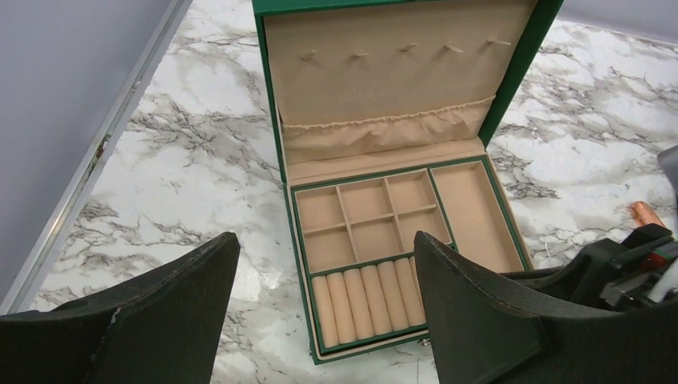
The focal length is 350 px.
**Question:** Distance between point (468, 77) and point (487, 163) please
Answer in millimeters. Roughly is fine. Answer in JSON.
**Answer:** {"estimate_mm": 105}

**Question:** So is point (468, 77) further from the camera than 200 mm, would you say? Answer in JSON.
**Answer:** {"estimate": true}

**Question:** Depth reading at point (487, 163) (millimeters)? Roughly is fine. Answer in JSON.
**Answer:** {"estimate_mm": 378}

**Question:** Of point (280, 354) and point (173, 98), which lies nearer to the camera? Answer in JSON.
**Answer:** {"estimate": "point (280, 354)"}

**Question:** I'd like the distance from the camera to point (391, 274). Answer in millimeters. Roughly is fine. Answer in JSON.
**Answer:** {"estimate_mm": 327}

